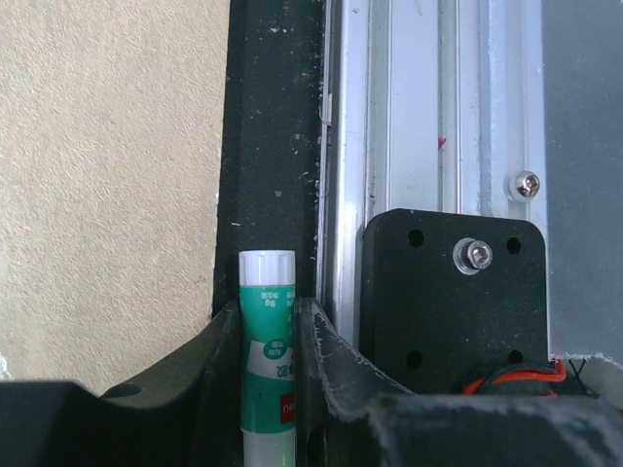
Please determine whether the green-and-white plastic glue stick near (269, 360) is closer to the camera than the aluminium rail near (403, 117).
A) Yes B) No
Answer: A
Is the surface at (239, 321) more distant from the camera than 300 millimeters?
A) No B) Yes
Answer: A
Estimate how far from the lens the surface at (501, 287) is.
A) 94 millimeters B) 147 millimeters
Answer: B
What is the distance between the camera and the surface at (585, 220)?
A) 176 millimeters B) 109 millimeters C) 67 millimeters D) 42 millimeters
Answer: A
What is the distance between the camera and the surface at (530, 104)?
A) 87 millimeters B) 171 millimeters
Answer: B
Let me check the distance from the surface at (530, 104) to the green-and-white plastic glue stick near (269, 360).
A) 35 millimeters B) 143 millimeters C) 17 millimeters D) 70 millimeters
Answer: B
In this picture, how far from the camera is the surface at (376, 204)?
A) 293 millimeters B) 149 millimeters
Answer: B
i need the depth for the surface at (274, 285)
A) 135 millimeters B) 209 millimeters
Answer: A
